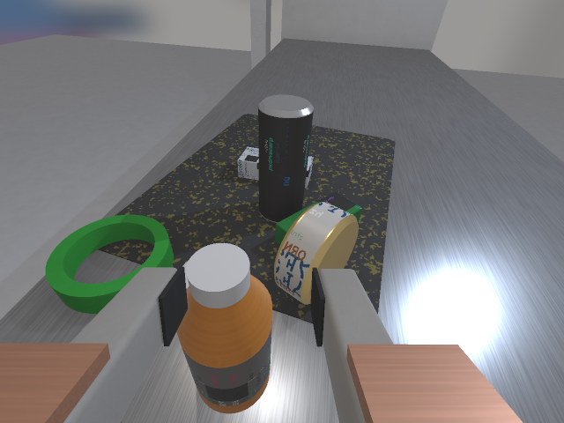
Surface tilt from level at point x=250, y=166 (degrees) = 89°
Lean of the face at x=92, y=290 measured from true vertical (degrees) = 90°
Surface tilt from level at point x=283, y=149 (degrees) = 90°
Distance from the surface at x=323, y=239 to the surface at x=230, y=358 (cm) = 10 cm
